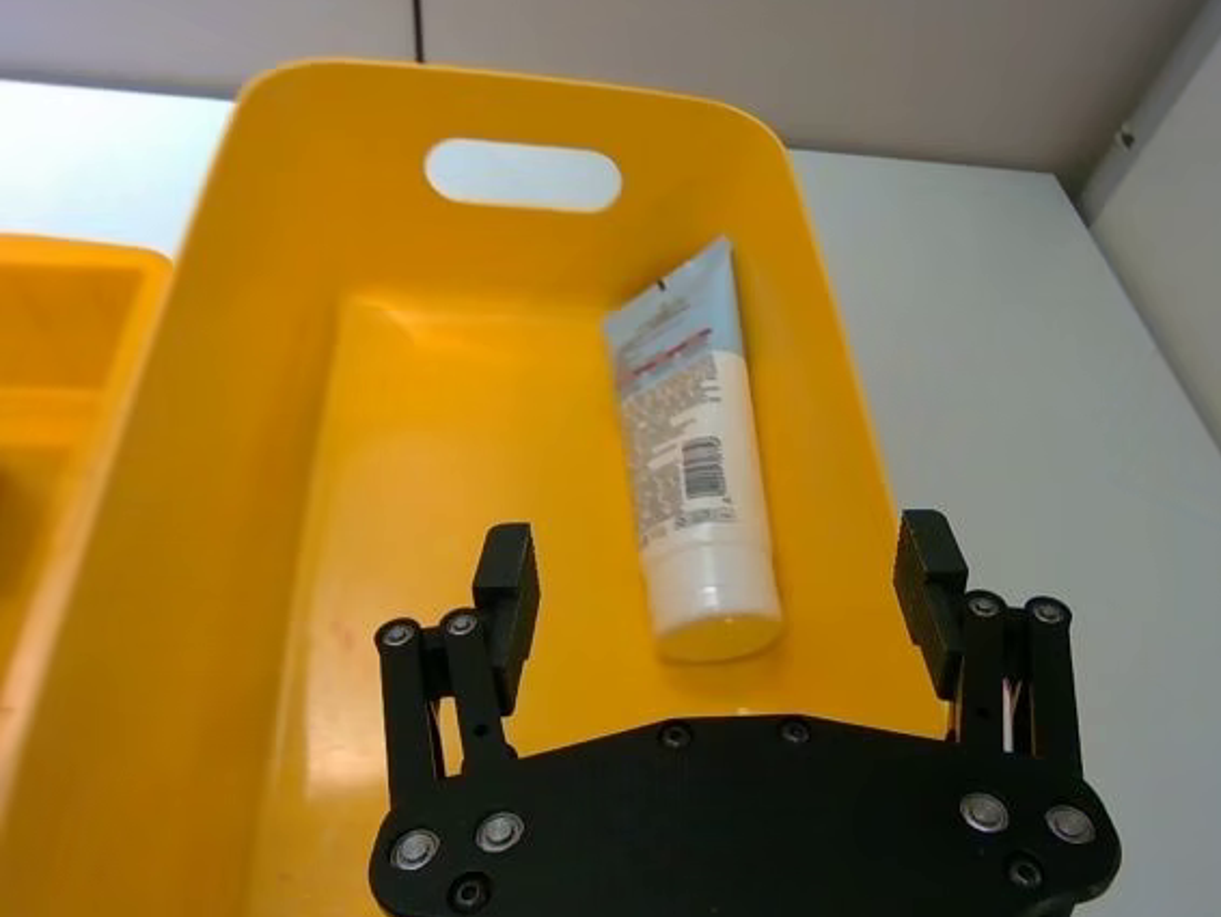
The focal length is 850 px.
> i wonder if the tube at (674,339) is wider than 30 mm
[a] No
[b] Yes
[b] Yes
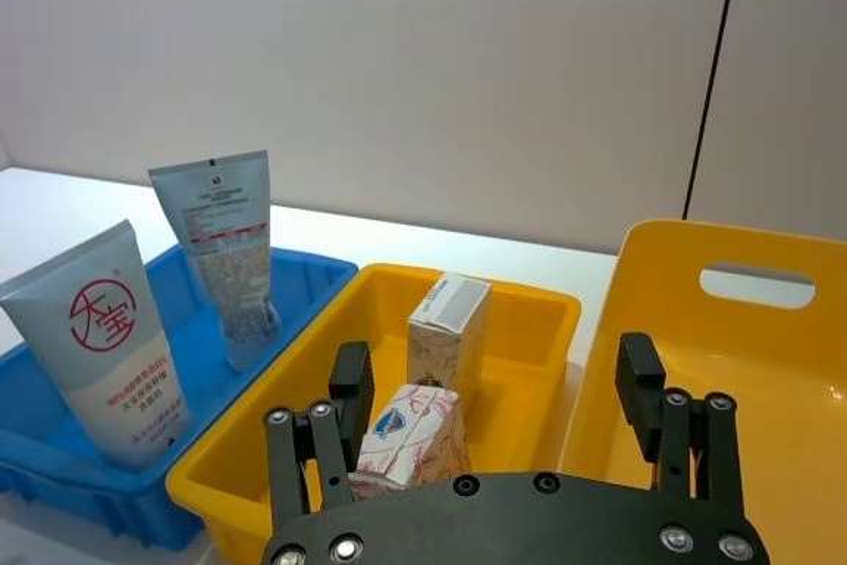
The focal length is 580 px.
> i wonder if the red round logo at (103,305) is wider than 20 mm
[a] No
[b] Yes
[b] Yes
